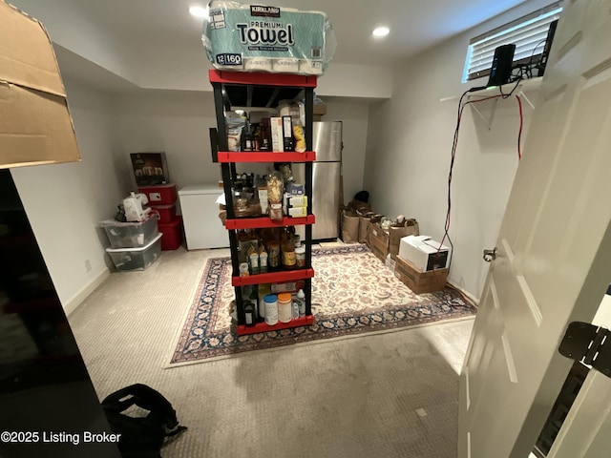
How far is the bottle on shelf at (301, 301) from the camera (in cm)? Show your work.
Edges: (300, 289), (301, 316)
Real size: about 22.3 cm
Apparent size = sqrt((301 - 300)^2 + (316 - 289)^2) = 27 px
Focal length: about 240 px
Distance = focal length * real size / apparent size = 240 * 22.3 / 27 = 198.2 cm
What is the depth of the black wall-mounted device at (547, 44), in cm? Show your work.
Edges: (554, 20), (539, 76)
Real size: about 35.1 cm
Apparent size = sqrt((554 - 539)^2 + (76 - 20)^2) = 58 px
Distance = focal length * real size / apparent size = 240 * 35.1 / 58 = 145.2 cm
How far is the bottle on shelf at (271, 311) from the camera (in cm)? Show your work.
Edges: (270, 293), (271, 325)
Real size: about 24.3 cm
Apparent size = sqrt((271 - 270)^2 + (325 - 293)^2) = 32 px
Distance = focal length * real size / apparent size = 240 * 24.3 / 32 = 182.2 cm
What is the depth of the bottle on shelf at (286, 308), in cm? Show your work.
Edges: (284, 292), (285, 323)
Real size: about 23.4 cm
Apparent size = sqrt((285 - 284)^2 + (323 - 292)^2) = 31 px
Distance = focal length * real size / apparent size = 240 * 23.4 / 31 = 181.2 cm
